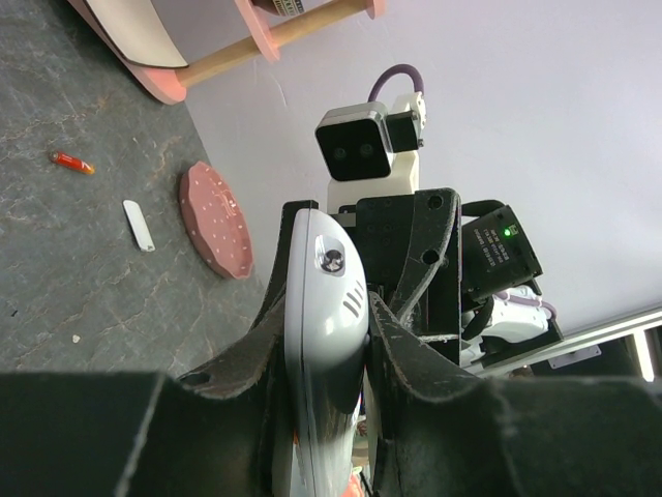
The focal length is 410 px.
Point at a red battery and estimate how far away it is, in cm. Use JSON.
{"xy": [58, 157], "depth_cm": 35.9}
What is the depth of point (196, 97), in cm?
74.3
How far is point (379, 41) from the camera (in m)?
0.71
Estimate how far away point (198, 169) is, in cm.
62.3
